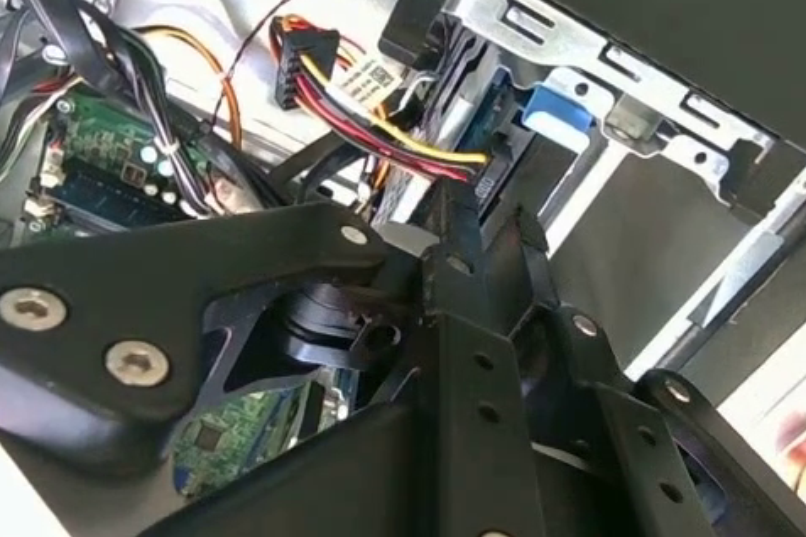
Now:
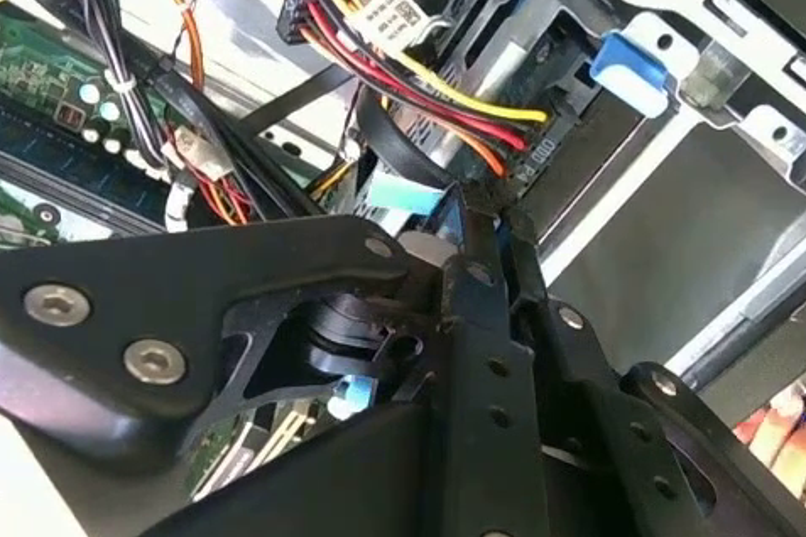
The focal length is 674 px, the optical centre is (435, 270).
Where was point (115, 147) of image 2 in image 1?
[172, 199]
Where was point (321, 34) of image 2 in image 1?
[308, 101]
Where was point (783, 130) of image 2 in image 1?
[703, 155]
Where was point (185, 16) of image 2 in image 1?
[223, 83]
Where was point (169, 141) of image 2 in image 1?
[211, 191]
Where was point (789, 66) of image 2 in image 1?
[685, 103]
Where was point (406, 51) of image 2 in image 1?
[375, 110]
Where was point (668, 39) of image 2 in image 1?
[584, 87]
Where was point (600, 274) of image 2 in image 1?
[601, 291]
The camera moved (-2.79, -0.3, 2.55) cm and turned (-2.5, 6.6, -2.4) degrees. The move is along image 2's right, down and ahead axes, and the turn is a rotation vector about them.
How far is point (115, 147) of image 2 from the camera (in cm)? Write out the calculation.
Same point in image 1: (172, 199)
Lens distortion: small
Corrected for the turn = (172, 199) rotated by (2.5, -6.6, 2.4) degrees = (80, 151)
Disparity in x = 80 − 115 = -35 px
Pixels from centre = 80 − 435 = -355 px
Depth = (focal length × move right − pixels from centre × move ahead) / disparity = (674 × (-2.79) − (-355) × 2.55) / (-35) = (-1880.46 − (-905.25)) / (-35) = -975.21 / (-35) = 27.9 cm
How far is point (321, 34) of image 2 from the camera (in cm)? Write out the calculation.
Same point in image 1: (308, 101)
Lens distortion: small
Corrected for the turn = (308, 101) rotated by (2.5, -6.6, 2.4) degrees = (232, 57)
Disparity in x = 232 − 321 = -89 px
Pixels from centre = 232 − 435 = -203 px
Depth = (focal length × move right − pixels from centre × move ahead) / disparity = (674 × (-2.79) − (-203) × 2.55) / (-89) = (-1880.46 − (-517.65)) / (-89) = -1362.81 / (-89) = 15.3 cm
